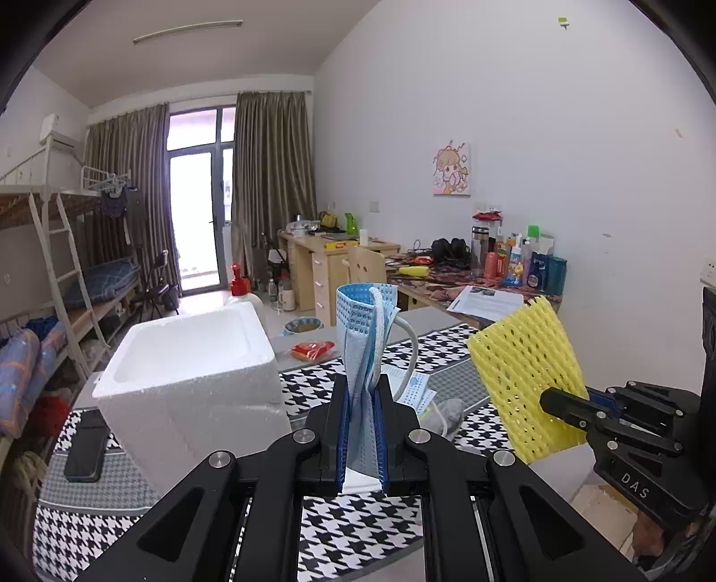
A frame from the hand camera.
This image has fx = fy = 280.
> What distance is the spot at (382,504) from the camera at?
24.1 cm
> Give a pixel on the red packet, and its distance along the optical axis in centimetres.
(310,349), 51.4 cm
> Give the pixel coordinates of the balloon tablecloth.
No balloon tablecloth in view, so I can't say.
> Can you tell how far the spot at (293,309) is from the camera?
275.4 cm
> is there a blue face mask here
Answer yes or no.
yes
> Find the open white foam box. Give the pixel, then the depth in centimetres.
(188,358), 31.5 cm
